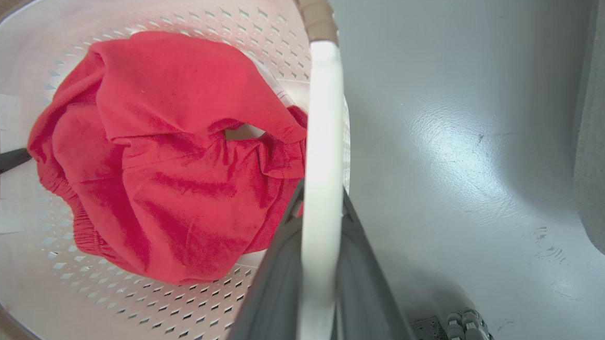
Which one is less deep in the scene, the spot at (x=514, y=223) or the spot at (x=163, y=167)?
The spot at (x=163, y=167).
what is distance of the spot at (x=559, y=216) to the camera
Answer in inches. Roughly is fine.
12 inches.
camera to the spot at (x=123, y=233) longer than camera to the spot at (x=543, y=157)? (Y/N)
N.
